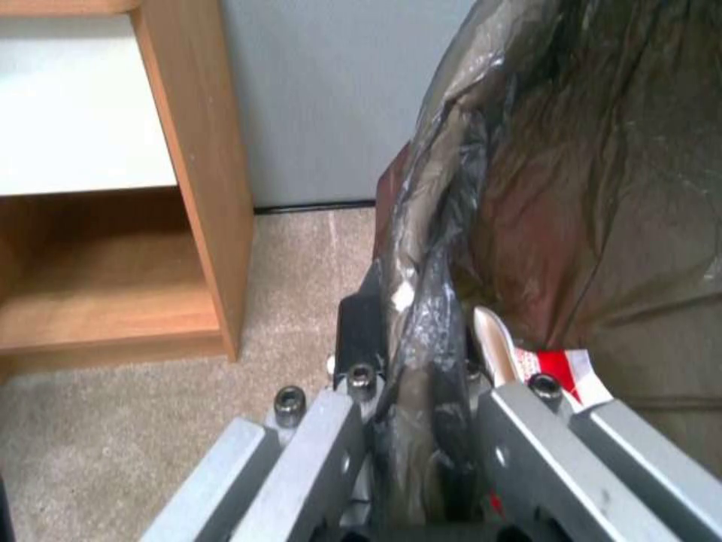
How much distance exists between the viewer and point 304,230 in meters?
0.823

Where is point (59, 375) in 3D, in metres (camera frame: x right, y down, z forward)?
(-0.535, 0.136, 0.641)

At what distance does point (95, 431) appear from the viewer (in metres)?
0.590

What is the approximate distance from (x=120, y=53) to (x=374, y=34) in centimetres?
43.2

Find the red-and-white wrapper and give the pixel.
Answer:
[561, 369]

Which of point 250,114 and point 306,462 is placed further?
point 250,114

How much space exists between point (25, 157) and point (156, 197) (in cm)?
40.0

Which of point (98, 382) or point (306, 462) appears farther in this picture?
point (98, 382)

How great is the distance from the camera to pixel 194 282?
0.682m

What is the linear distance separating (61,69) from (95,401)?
0.433 m

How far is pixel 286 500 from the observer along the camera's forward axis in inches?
2.74

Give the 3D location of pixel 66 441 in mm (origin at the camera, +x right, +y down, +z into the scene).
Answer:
(-470, 202, 579)

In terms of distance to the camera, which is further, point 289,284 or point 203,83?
point 289,284

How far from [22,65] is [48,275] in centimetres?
42.9

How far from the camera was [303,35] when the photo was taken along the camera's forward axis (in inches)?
25.95

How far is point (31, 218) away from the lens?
2.268ft

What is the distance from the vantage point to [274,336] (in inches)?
25.88

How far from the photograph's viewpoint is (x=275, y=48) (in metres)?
0.667
